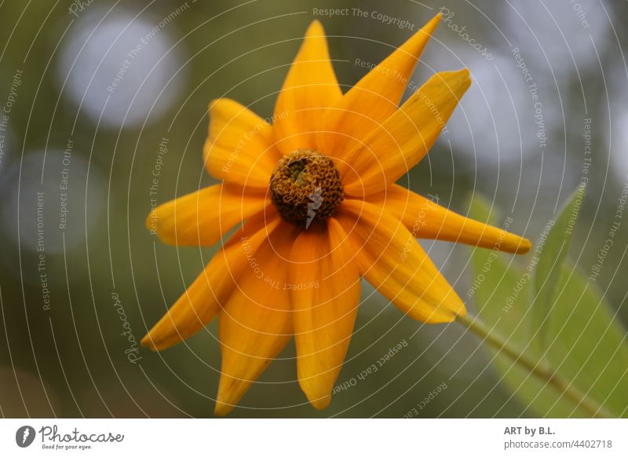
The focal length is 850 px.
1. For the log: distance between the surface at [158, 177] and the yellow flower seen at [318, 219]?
2.0 in
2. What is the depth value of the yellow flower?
6.4 in
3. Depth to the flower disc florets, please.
6.3 in
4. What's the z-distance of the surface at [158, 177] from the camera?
7.8 in
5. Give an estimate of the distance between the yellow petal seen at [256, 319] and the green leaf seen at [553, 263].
2.3 in
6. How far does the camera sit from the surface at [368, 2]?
8.2 in
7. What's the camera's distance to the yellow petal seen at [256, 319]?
6.5 in
